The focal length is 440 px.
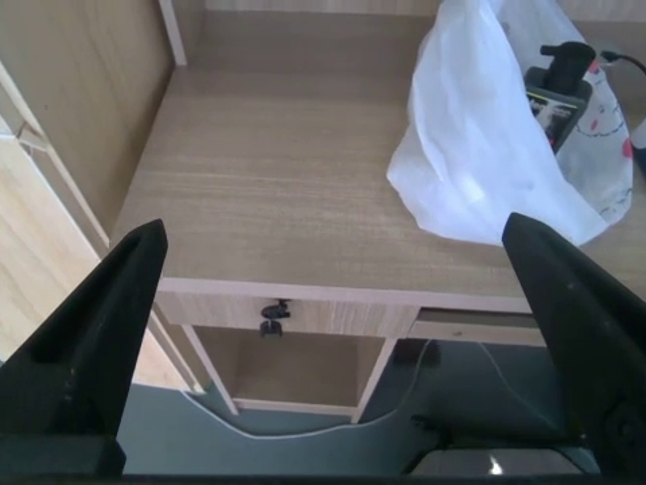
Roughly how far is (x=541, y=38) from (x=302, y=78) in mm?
279

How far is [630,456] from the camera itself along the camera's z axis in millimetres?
85

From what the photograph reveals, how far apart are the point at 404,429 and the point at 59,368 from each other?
3.410ft

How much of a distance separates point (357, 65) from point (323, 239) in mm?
286

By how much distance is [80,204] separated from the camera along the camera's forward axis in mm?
439

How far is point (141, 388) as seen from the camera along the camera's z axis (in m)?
1.036

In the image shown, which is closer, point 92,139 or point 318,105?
point 92,139

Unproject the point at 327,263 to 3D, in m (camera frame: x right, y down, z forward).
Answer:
(0.003, 0.020, 0.419)

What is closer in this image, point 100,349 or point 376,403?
point 100,349

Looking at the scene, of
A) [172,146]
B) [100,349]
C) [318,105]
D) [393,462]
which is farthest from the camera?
[393,462]

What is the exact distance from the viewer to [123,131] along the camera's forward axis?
49.2cm

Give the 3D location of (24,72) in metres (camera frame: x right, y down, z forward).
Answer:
(-0.231, -0.132, 0.332)

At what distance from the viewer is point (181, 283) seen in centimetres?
40.6

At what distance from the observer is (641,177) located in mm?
503

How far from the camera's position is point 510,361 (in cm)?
110.9

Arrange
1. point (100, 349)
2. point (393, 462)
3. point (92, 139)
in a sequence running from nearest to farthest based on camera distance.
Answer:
point (100, 349), point (92, 139), point (393, 462)

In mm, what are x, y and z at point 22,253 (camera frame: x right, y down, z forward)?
(-360, 14, 509)

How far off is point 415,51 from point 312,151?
0.241 meters

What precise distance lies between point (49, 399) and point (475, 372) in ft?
3.715

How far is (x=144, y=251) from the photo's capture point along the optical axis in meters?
0.110

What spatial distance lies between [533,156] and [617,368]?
1.096 feet

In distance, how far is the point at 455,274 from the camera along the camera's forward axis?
1.379 ft

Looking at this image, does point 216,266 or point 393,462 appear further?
point 393,462
